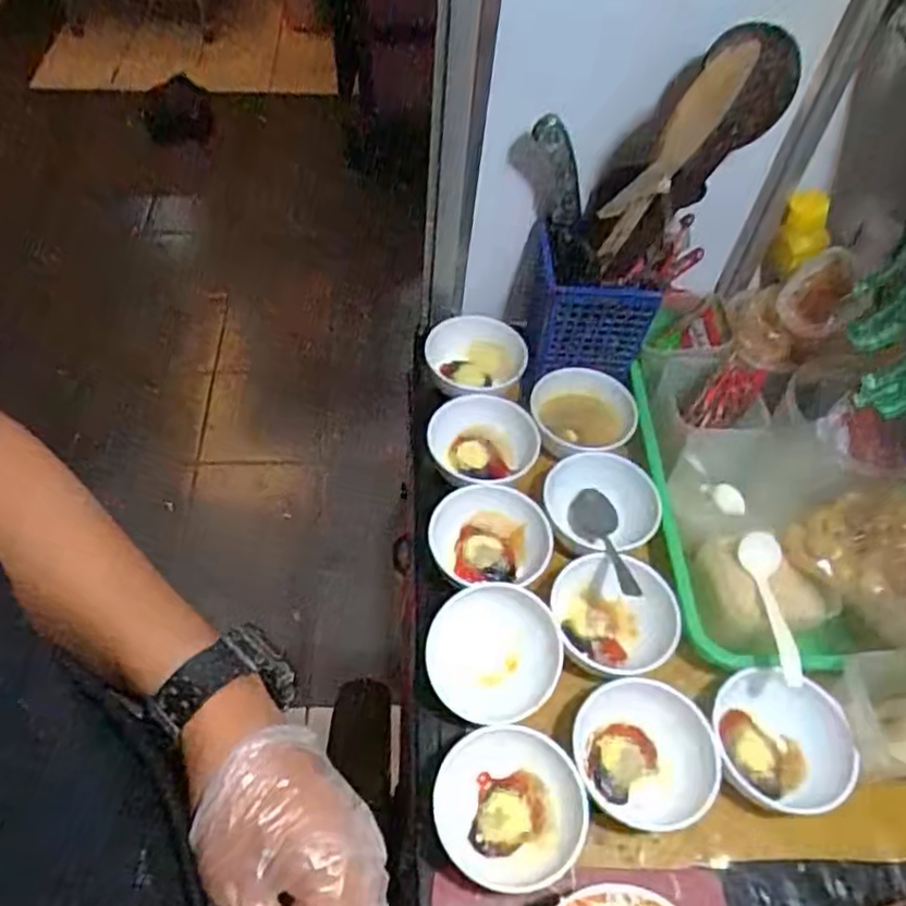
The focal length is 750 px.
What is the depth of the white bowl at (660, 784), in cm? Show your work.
Edges: (646, 677), (646, 832)
True span ≈ 10.4 cm
Span in pixels = 832 - 677 = 155 px
Depth = focal length × true span / span in pixels = 750 × 10.4 / 155 = 50.3 cm
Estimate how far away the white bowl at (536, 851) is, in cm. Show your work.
Edges: (510, 725), (510, 894)
True span ≈ 10.8 cm
Span in pixels = 894 - 725 = 169 px
Depth = focal length × true span / span in pixels = 750 × 10.8 / 169 = 47.9 cm
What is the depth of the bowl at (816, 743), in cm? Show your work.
Edges: (717, 741), (855, 742)
True span ≈ 9.5 cm
Span in pixels = √((855 - 717)² + (742 - 741)²) = 138 px
Depth = focal length × true span / span in pixels = 750 × 9.5 / 138 = 51.6 cm
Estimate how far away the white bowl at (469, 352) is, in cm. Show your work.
Edges: (424, 357), (528, 357)
True span ≈ 9.8 cm
Span in pixels = 528 - 424 = 104 px
Depth = focal length × true span / span in pixels = 750 × 9.8 / 104 = 70.7 cm
